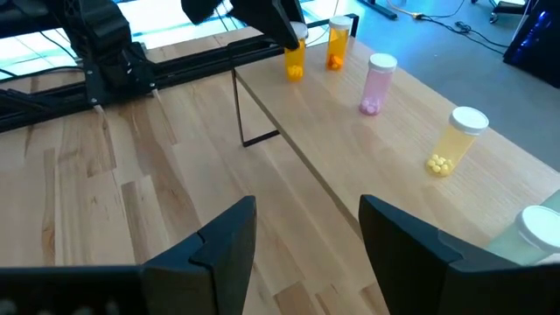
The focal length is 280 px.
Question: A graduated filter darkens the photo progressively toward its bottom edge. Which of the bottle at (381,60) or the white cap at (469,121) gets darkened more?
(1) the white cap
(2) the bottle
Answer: 1

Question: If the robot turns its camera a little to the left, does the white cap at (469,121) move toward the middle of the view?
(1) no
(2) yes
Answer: 1

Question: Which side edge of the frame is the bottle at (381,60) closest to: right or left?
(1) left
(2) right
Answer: 2

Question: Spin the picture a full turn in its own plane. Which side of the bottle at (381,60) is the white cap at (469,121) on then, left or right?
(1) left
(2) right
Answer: 2

